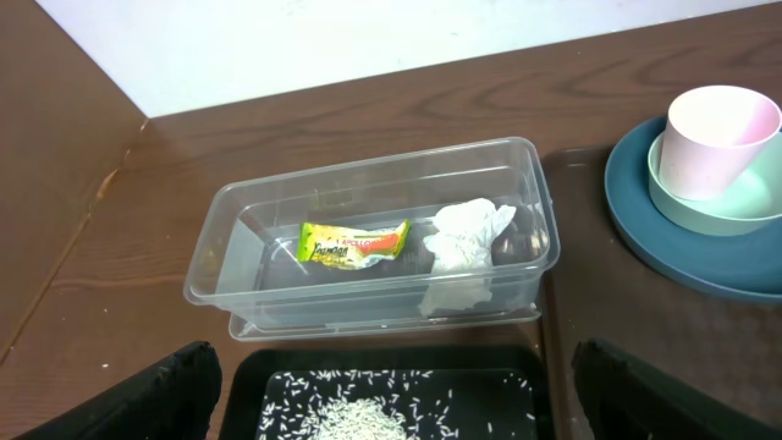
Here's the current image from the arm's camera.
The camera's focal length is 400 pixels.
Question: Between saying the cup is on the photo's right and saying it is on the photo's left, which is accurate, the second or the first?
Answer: the first

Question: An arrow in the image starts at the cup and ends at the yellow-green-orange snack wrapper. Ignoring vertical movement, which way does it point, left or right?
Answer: left

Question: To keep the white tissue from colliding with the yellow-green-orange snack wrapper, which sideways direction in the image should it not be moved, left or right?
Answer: left

